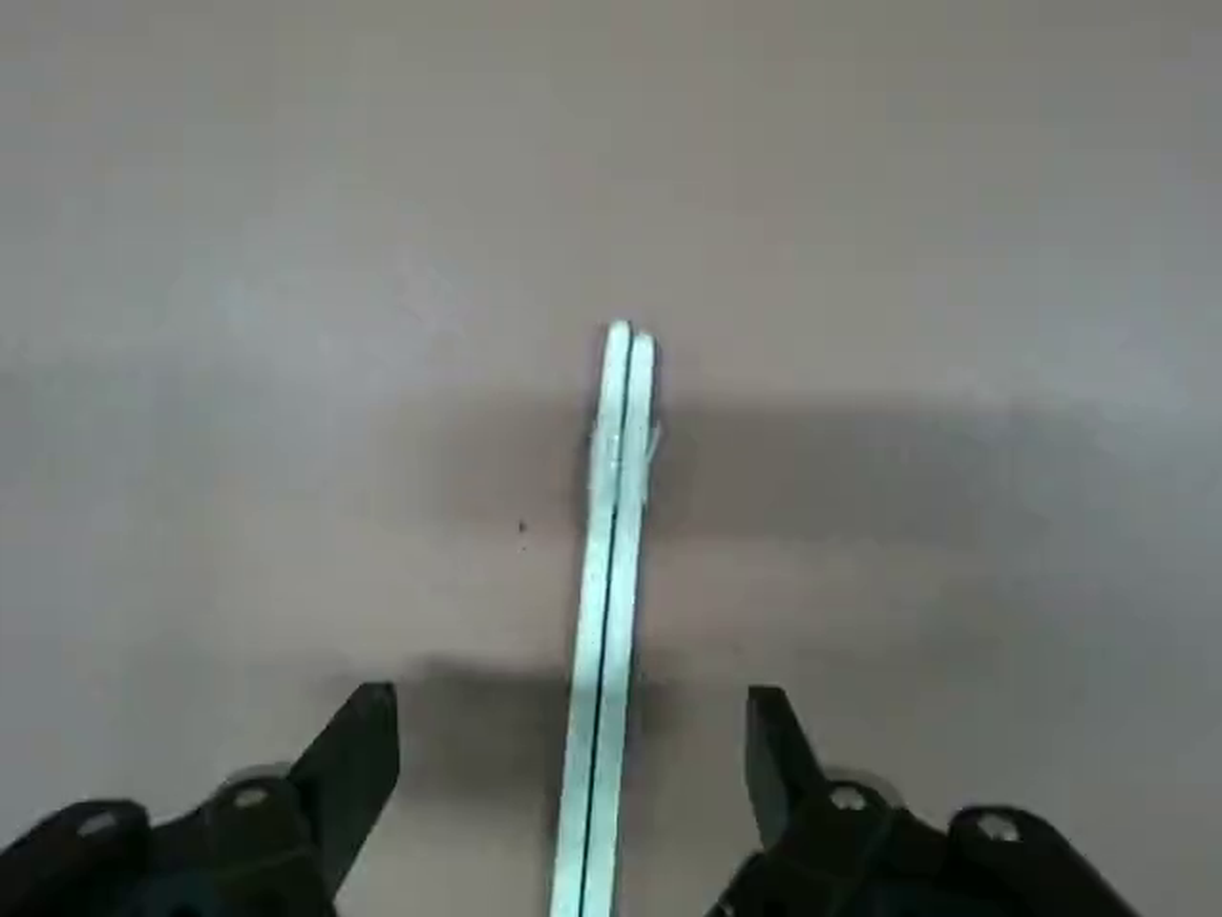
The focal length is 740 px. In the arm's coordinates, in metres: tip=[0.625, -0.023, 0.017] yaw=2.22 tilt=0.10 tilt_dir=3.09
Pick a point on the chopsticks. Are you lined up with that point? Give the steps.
Chopsticks: pixel (613, 574)
Where the gripper would land: (575, 686)
Error right in the picture ≈ 0.009 m
Error up in the picture ≈ 0.026 m
Picture right, in the arm's axes = (cos(yaw), sin(yaw)) = (cos(2.22), sin(2.22)) = (-0.605, 0.797)
Picture up, in the arm's axes = (-sin(yaw), cos(yaw)) = (-0.797, -0.605)
Move = error right · picture right + error up · picture up = 0.009 · (-0.605, 0.797) + 0.026 · (-0.797, -0.605) = (-0.026, -0.009) m
Goal = tip + move = (0.625, -0.023) + (-0.026, -0.009) = (0.599, -0.032) m
Distance to move = √((-0.026)² + (-0.009)²) = 0.028 m
Lined up (within 0.02 m)? 0.028 ≥ 0.02, so no
